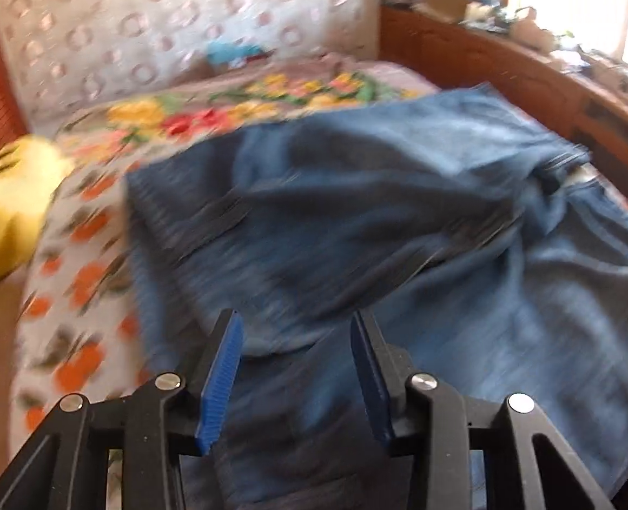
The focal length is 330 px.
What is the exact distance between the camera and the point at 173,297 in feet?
0.69

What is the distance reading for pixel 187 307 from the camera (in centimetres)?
20.5

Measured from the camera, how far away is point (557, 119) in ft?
3.58

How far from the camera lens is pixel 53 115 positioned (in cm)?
143.3

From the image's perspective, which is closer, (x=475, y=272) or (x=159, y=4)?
(x=475, y=272)

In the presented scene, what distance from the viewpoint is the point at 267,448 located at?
14.3 centimetres

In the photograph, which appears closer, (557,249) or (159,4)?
(557,249)

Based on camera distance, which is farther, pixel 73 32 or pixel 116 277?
pixel 73 32

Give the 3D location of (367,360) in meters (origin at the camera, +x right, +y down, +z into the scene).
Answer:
(0.015, 0.029, 0.089)

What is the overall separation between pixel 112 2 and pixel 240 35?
816 mm

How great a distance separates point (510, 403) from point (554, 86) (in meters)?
1.59

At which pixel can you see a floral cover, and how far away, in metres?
(88, 265), 0.229 metres

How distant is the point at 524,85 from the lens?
1.18m

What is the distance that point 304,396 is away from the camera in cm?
15.6

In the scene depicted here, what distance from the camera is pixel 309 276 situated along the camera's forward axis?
0.20 meters

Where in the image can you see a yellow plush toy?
(2, 217)

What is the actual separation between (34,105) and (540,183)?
7.584 feet

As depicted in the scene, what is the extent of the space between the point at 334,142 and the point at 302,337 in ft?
0.63

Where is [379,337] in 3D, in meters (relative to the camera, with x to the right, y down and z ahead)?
(0.019, 0.024, 0.094)
